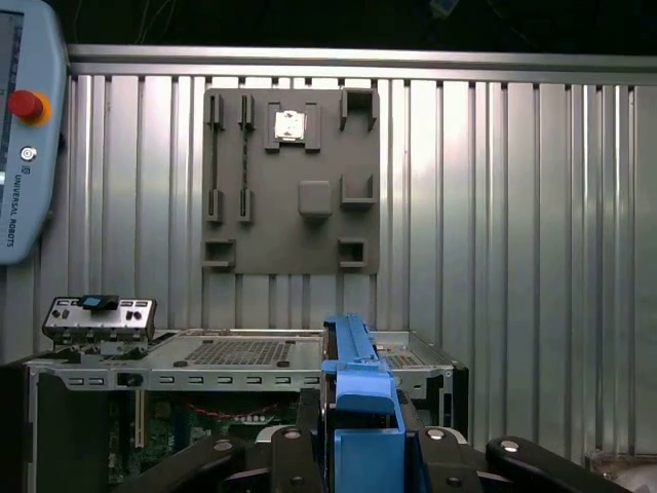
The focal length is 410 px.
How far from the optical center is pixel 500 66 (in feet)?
1.606

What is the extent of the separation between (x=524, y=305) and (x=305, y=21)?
1187 millimetres

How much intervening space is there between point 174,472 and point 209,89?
0.461 meters

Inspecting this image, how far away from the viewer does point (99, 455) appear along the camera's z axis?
1.424 ft

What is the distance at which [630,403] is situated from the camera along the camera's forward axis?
487mm

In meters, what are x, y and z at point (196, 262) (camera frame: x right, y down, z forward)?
(-0.155, 0.012, 0.477)

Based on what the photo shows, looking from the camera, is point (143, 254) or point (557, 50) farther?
point (557, 50)

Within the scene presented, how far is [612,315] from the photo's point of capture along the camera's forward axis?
0.488 metres

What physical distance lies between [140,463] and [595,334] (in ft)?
1.826

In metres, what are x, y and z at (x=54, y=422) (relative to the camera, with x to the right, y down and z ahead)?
(-0.230, 0.144, 0.338)

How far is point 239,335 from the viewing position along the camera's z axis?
44.1 centimetres

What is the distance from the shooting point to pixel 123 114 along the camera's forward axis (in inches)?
18.76

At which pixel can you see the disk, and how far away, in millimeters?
[352, 370], 143 millimeters

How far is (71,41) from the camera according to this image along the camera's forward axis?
4.249ft

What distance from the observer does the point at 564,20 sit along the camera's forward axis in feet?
4.340

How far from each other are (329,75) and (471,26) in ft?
3.574

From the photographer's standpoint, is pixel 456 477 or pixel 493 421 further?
pixel 493 421

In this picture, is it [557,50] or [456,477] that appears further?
[557,50]
